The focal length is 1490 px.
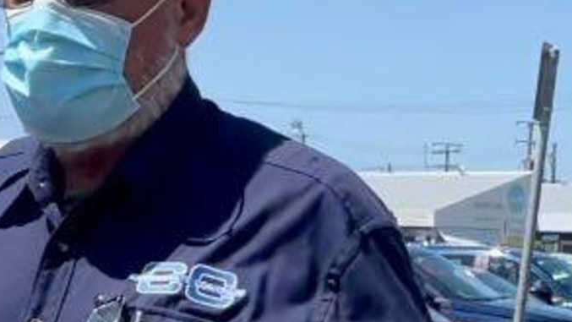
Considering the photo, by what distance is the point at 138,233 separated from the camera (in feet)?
7.12

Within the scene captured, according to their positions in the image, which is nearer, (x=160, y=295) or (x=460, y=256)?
(x=160, y=295)

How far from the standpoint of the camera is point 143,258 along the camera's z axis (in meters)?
2.13

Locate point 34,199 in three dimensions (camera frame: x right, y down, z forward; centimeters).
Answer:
(-40, 6, 237)

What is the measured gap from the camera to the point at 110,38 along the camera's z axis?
2340 mm

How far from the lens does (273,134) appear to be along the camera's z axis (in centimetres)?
231

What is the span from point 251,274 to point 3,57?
662mm

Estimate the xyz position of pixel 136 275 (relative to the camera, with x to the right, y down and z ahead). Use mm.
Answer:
(-212, 163, 2107)

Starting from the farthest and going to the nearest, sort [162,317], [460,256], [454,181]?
[454,181], [460,256], [162,317]

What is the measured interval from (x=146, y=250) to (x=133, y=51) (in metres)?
0.37

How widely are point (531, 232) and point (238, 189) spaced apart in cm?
629

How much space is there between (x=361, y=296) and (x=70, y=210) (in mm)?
482

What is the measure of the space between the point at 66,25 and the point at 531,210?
615 centimetres

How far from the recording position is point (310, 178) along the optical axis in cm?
217

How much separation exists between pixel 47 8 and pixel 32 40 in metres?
0.06

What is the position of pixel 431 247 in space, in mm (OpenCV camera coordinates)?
(1681, 996, 17314)

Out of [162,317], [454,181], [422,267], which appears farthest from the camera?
[454,181]

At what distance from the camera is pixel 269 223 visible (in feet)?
6.92

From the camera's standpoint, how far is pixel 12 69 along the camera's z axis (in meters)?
2.42

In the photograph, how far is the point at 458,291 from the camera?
14333mm

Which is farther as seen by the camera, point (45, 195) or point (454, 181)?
point (454, 181)

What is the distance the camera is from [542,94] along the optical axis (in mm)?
8778

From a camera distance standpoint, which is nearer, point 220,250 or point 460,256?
point 220,250
